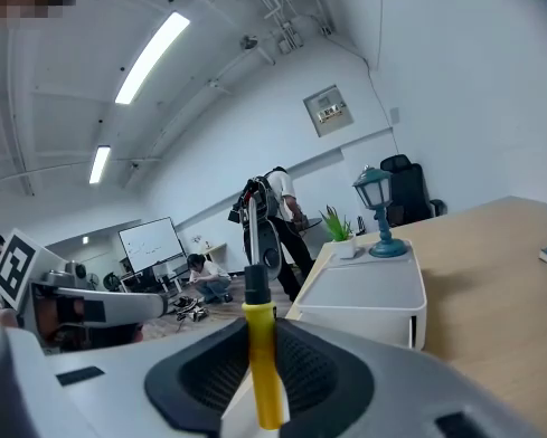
Find the depth of the spot at column 301, row 97.
[A] 11 feet
[B] 4 feet
[C] 7 feet
C
Let me know the depth of the spot at column 374, row 149.
[A] 6 feet
[B] 3 feet
A
how far between the spot at column 301, row 97 and the screwdriver @ column 262, row 350
[A] 8 feet
[B] 6 feet
[C] 4 feet
[D] 12 feet
A
How much distance separates the camera from the spot at column 352, row 103?
[A] 6 feet
[B] 3 feet
[C] 1 foot
A
